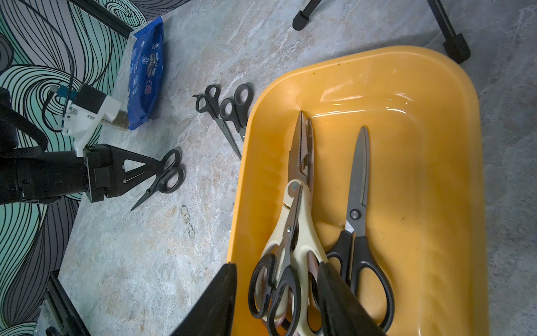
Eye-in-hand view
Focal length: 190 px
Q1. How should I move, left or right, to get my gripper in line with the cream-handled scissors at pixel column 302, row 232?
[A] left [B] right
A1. B

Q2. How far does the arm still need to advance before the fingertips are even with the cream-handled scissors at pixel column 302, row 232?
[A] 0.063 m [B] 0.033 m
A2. A

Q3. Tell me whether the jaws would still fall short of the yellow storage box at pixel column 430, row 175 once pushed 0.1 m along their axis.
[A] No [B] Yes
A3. A

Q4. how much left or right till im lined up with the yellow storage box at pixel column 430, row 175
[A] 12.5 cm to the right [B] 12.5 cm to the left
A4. A

